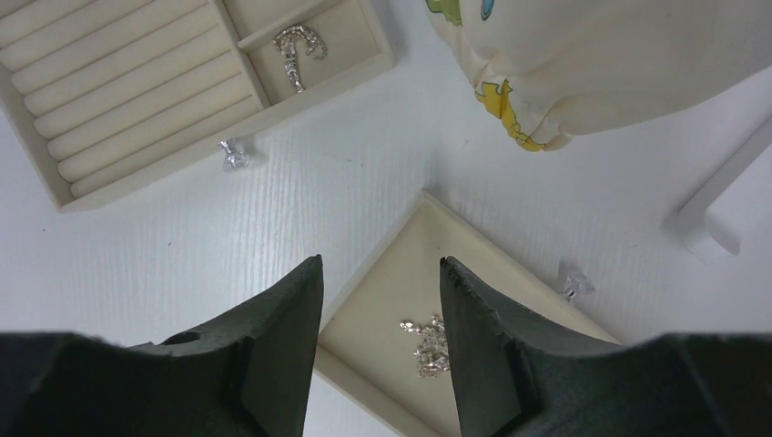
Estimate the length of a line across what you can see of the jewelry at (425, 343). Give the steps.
True size ≈ 3.8 cm
Endpoints: (421, 324), (432, 377)
Size in pixels = sqrt((432 - 421)^2 + (377 - 324)^2) = 54 px
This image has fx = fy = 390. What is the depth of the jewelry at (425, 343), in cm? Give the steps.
Distance = focal length * true size / size in pixels = 390 * 3.8 / 54 = 27.4 cm
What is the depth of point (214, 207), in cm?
26.6
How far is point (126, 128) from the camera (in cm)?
24.7
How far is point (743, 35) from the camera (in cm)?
6.0
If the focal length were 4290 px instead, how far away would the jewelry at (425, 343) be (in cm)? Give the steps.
Distance = focal length * true size / size in pixels = 4290 * 3.8 / 54 = 301.9 cm
